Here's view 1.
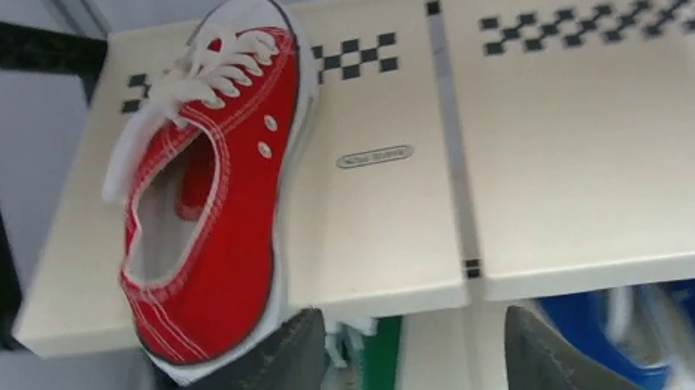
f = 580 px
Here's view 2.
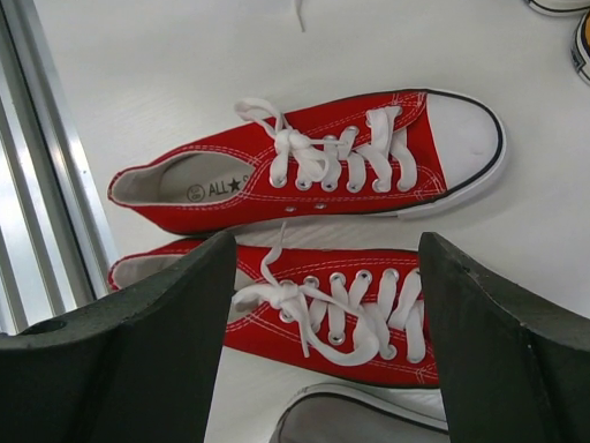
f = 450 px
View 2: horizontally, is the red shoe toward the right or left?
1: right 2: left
1
